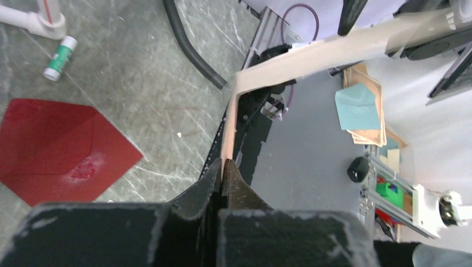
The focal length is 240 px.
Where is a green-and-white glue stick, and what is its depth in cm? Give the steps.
Position in the image: (60, 57)
Edges: (49, 78), (73, 37)
Span in pixels = sqrt((73 - 49)**2 + (78 - 37)**2) = 48 px
Real span ~ 8.3 cm
Depth = focal length * real span / span in pixels = 240 * 8.3 / 48 = 41.5 cm
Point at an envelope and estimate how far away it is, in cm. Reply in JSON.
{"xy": [61, 150], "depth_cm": 38.2}
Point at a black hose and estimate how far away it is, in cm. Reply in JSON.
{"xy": [192, 50], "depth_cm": 53.1}
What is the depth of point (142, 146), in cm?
45.0
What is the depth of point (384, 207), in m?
0.78
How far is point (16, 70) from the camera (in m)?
0.38
